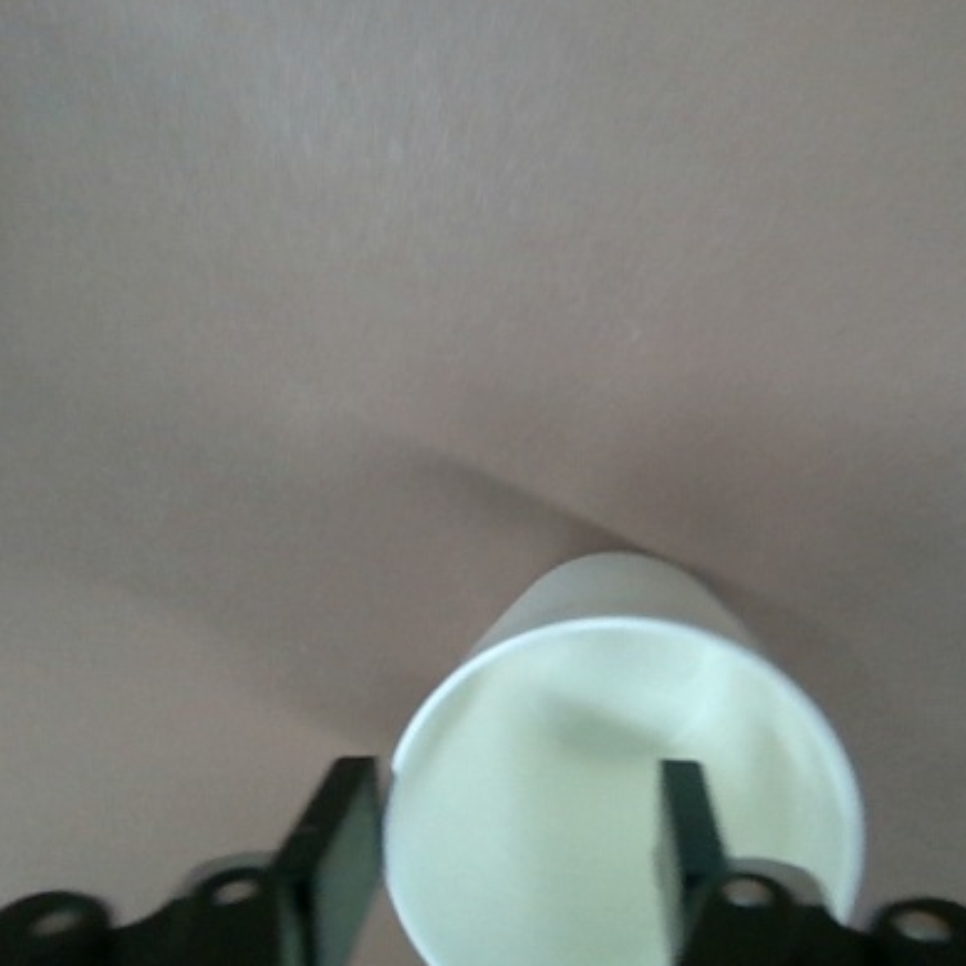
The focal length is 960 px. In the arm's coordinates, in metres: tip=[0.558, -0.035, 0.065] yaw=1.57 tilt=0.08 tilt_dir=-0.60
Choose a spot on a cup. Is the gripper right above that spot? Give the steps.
Cup: at (613, 670)
Going straight down, the gripper lands at: (546, 688)
Gap right in the picture ≈ 0.016 m
Gap up in the picture ≈ 0.005 m
Picture right, in the arm's axes = (cos(yaw), sin(yaw)) = (cos(1.57), sin(1.57)) = (0.001, 1.000)
Picture up, in the arm's axes = (-sin(yaw), cos(yaw)) = (-1.000, 0.001)
Move = gap right × picture right + gap up × picture up = 0.016 × (0.001, 1.000) + 0.005 × (-1.000, 0.001) = (-0.005, 0.016) m
New position = tip + move = (0.558, -0.035) + (-0.005, 0.016) = (0.553, -0.019) m
Distance to move = √((-0.005)² + 0.016²) = 0.017 m
Lined up (within 0.02 m)? 0.017 < 0.02, so yes
